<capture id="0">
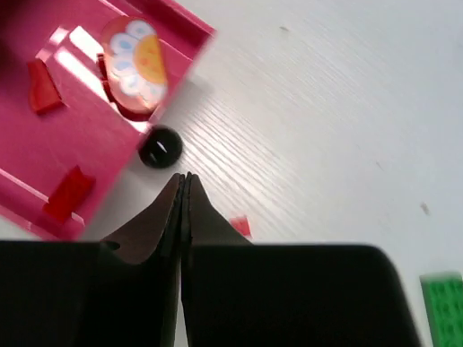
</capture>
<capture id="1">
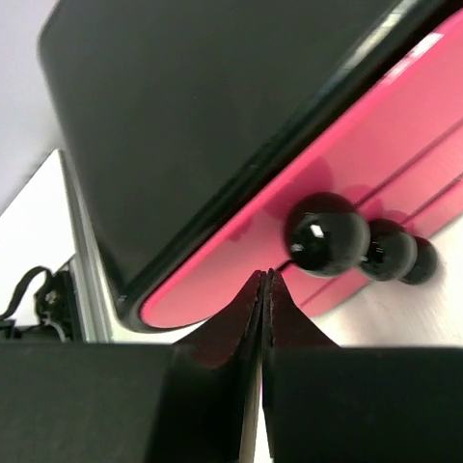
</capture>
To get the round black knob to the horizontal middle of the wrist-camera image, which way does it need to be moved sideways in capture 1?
left
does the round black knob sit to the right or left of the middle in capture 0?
left
